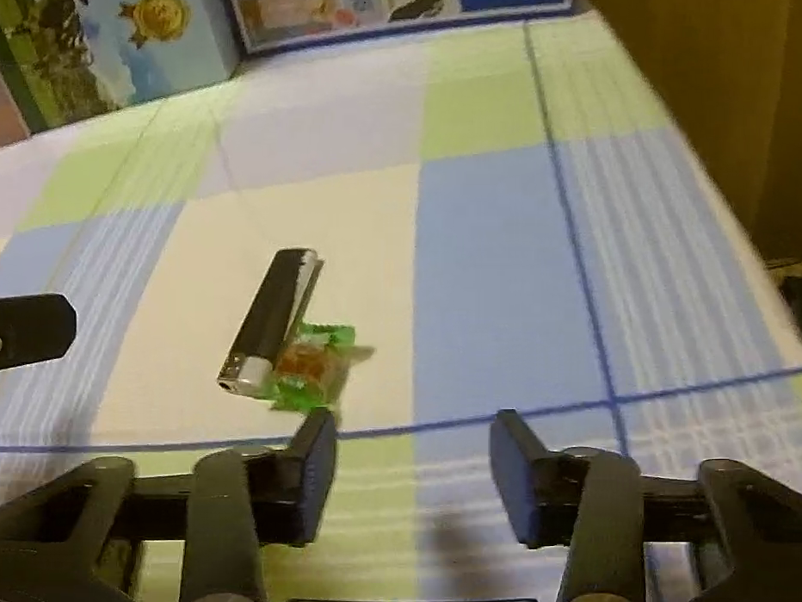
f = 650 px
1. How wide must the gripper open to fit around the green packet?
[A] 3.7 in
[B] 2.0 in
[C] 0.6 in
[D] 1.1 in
D
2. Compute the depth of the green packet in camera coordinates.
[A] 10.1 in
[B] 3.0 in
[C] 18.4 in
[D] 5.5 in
A
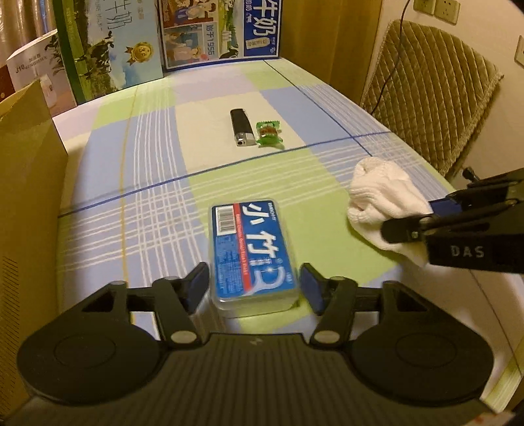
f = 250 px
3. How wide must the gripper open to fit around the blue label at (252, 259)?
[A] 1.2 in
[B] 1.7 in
B
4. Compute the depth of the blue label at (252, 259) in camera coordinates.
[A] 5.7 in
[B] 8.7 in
A
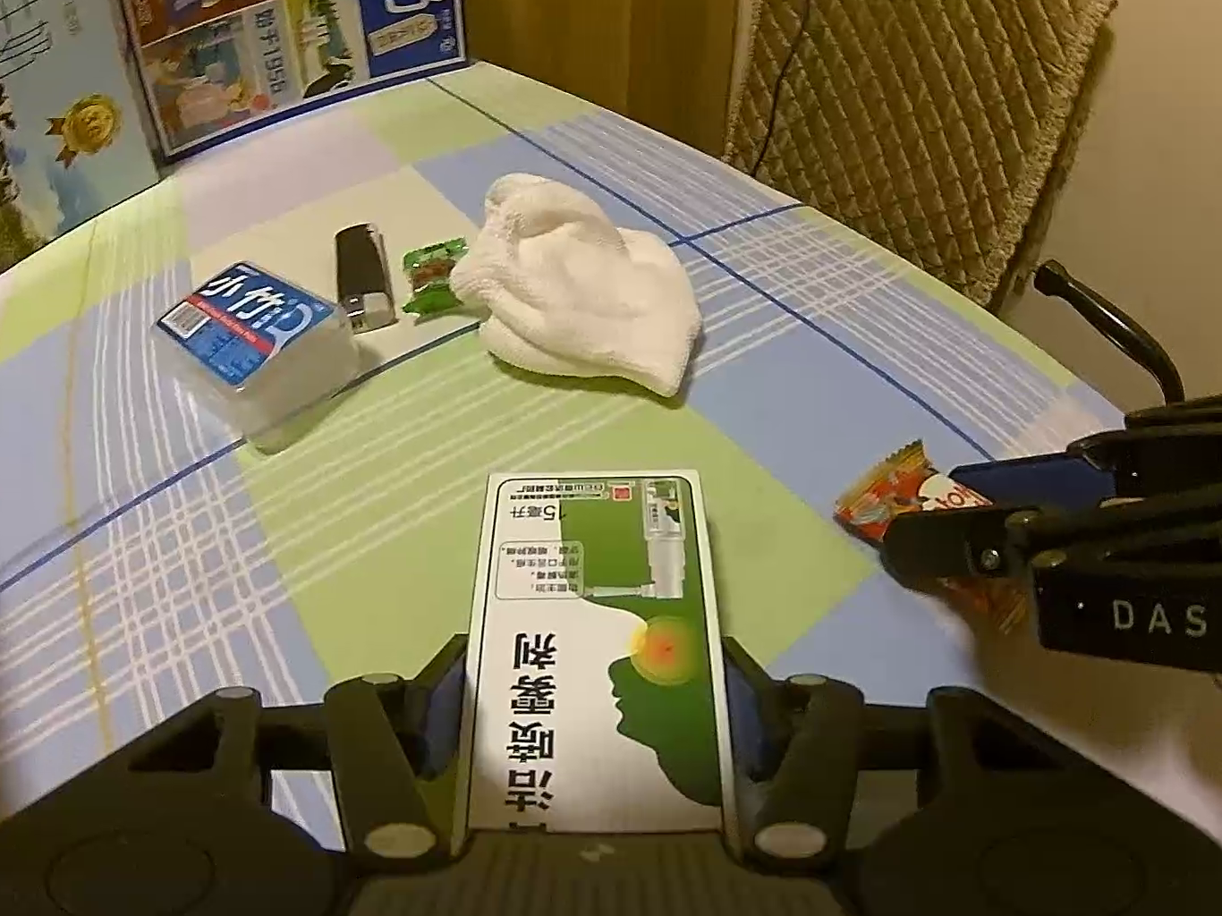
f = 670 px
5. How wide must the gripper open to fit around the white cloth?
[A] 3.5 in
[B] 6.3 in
A
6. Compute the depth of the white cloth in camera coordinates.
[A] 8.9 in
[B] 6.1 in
A
